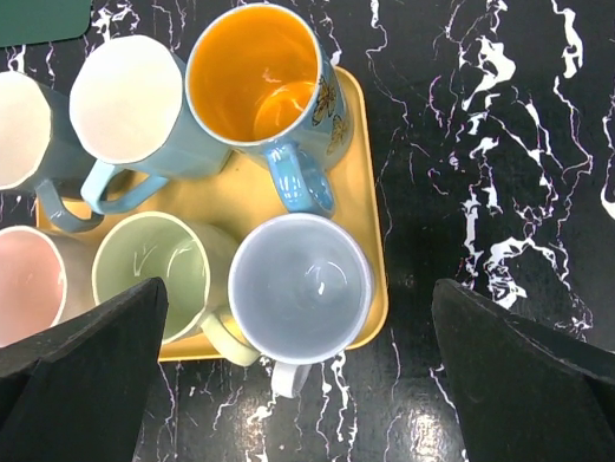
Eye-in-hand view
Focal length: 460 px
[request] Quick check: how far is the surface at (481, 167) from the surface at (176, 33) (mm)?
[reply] 289
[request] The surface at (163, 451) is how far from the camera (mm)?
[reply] 383
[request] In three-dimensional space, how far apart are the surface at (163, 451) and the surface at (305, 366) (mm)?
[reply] 182
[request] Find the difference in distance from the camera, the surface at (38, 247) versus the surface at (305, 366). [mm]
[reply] 50
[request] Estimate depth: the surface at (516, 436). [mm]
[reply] 92
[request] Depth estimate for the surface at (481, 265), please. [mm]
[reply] 336
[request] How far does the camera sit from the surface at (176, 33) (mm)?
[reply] 414
